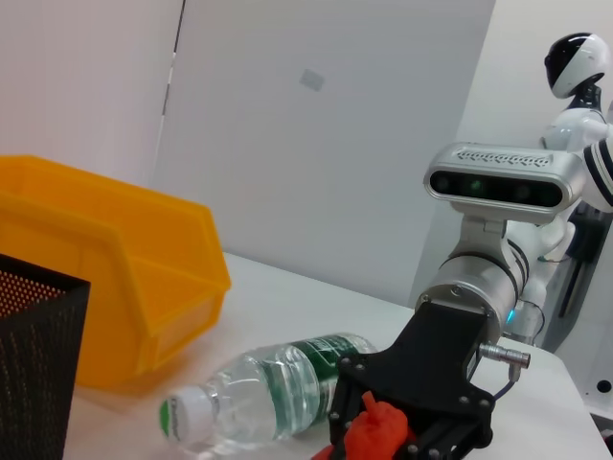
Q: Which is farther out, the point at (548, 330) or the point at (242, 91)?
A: The point at (548, 330)
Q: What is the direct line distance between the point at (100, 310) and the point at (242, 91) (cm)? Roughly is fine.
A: 49 cm
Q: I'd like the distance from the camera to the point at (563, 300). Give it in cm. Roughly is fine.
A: 193 cm
